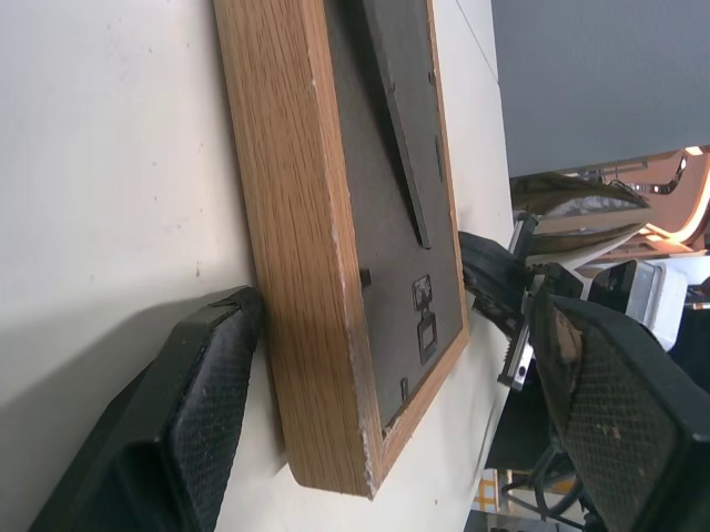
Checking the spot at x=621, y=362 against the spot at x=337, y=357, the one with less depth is the spot at x=621, y=362.
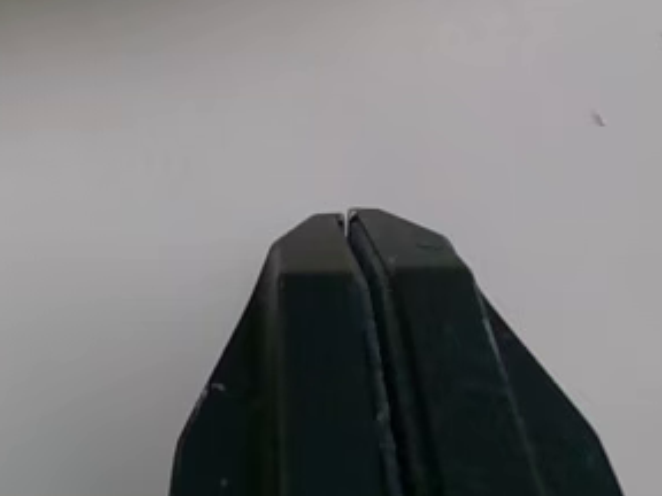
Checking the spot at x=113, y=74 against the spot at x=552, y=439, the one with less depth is the spot at x=552, y=439.
